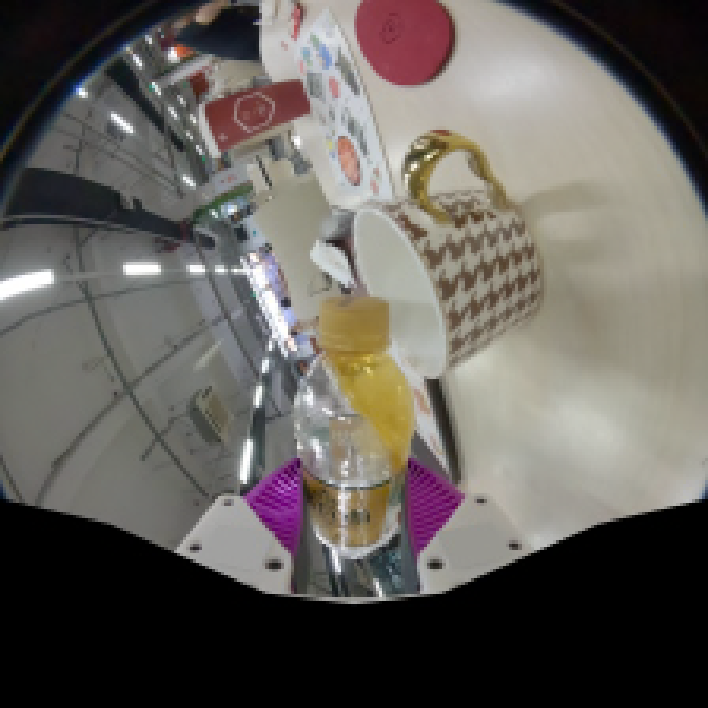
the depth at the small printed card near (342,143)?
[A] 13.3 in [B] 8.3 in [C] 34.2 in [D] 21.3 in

B

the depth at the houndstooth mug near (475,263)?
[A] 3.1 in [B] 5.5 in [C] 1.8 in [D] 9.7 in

A

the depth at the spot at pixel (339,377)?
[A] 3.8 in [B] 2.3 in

A

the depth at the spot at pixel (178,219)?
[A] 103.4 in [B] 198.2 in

B

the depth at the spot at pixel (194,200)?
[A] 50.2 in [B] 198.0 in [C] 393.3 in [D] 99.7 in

B

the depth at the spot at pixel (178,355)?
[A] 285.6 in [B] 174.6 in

B

